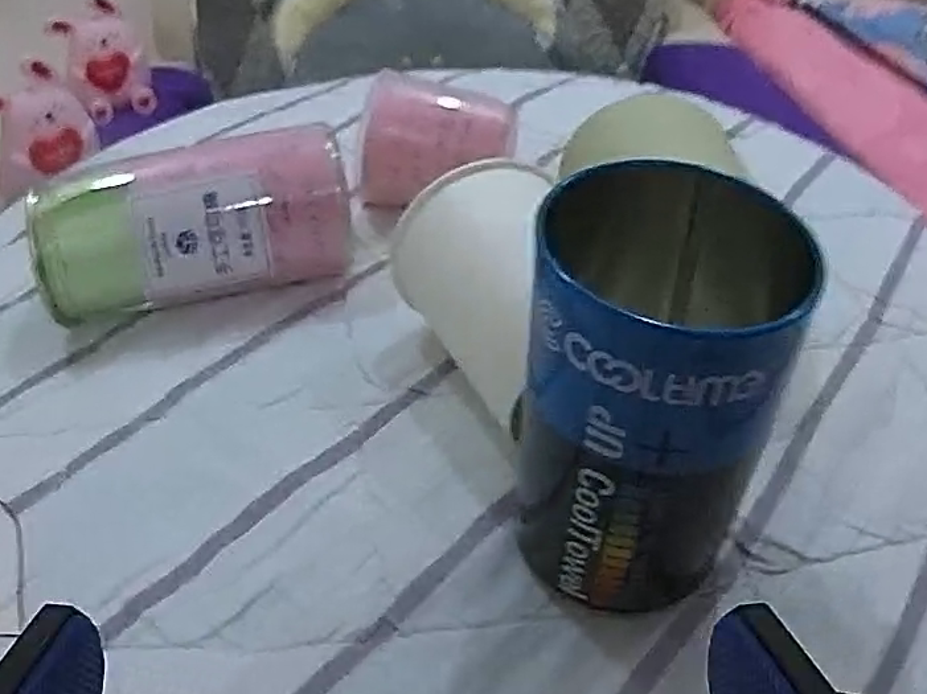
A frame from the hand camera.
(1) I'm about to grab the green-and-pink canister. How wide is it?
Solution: 2.5 inches
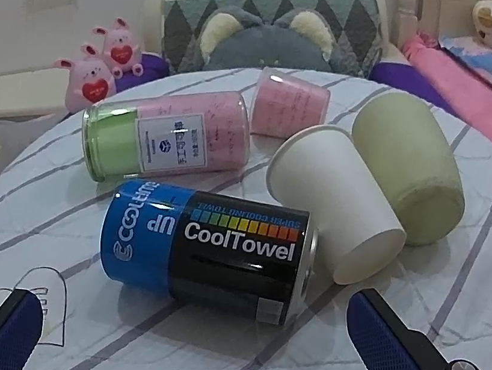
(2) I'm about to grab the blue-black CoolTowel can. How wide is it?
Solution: 2.3 inches
